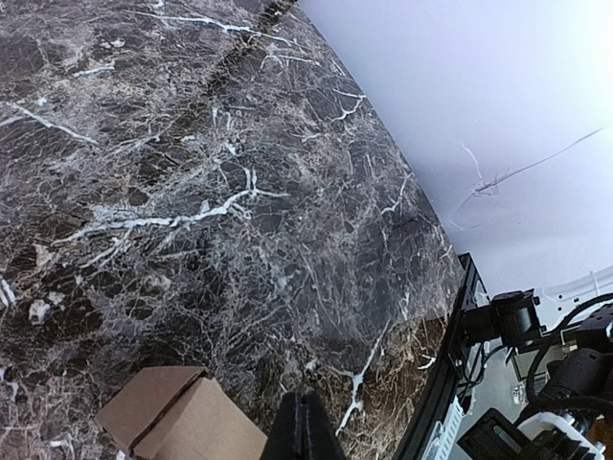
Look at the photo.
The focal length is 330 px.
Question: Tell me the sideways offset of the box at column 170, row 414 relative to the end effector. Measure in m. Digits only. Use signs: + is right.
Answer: -0.05

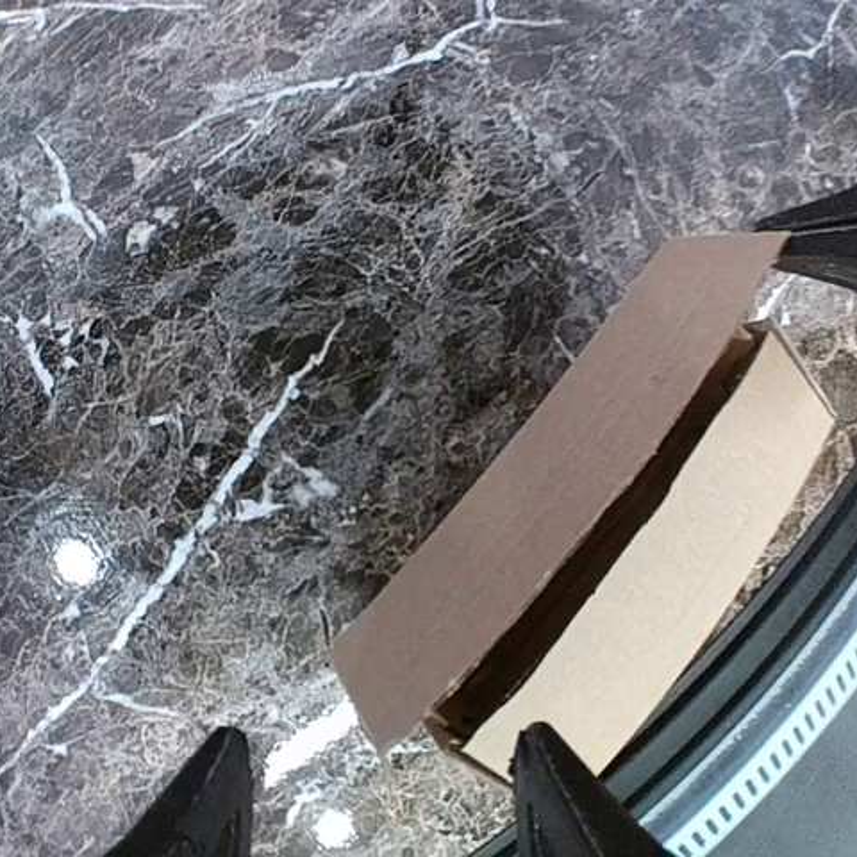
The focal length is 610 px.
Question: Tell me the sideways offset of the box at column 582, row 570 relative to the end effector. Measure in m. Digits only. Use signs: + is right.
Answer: 0.06

